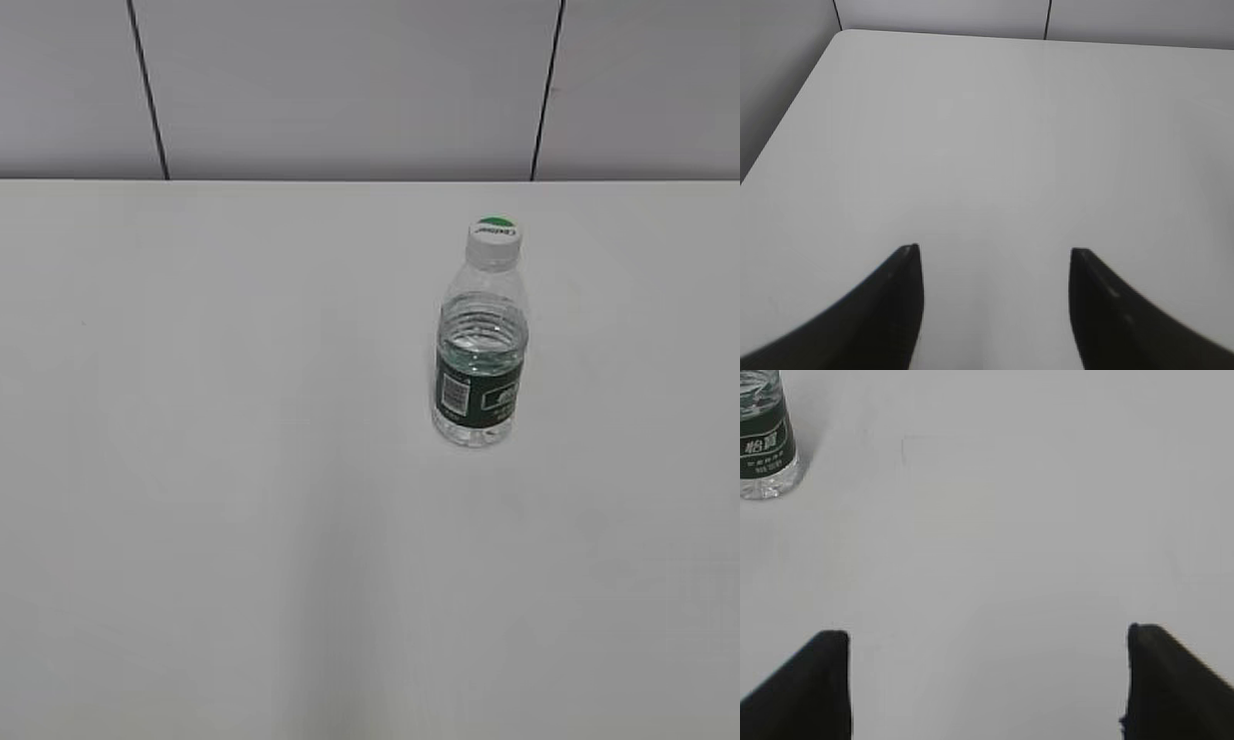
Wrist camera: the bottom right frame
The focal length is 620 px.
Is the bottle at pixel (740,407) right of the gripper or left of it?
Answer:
My answer: left.
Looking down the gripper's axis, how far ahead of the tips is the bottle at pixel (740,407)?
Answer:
29.7 centimeters or so.
